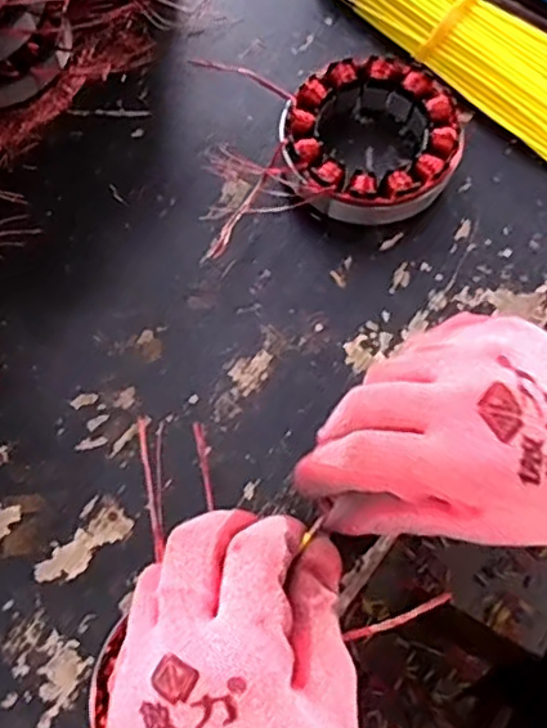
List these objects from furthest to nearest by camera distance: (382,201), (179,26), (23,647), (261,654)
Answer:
(179,26) > (382,201) > (23,647) > (261,654)

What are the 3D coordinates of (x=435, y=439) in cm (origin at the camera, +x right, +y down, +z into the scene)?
(5.1, 2.4, 25.3)

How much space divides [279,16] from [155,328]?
20.9cm

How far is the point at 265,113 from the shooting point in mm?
401

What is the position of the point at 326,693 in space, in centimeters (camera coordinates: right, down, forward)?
(1.5, 10.5, 24.8)

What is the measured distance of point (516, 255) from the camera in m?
0.381

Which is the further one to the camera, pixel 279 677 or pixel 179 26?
pixel 179 26

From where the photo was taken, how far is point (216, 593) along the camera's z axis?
24.6 centimetres

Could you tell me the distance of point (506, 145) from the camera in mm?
402

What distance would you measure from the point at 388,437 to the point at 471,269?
0.150 metres

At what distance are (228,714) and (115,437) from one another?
0.147m

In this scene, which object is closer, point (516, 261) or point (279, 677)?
point (279, 677)

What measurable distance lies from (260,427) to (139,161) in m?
0.162

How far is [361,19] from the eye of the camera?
0.422 meters

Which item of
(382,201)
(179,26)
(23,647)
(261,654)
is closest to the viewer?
(261,654)

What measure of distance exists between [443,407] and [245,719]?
11.5cm

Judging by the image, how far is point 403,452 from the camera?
0.837 ft

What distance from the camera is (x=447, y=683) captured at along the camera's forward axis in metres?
0.858

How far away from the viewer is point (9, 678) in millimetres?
300

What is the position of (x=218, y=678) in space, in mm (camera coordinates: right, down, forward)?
(-18, 93, 224)

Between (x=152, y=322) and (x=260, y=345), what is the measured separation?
0.055 meters

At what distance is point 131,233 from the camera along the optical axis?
0.375 m
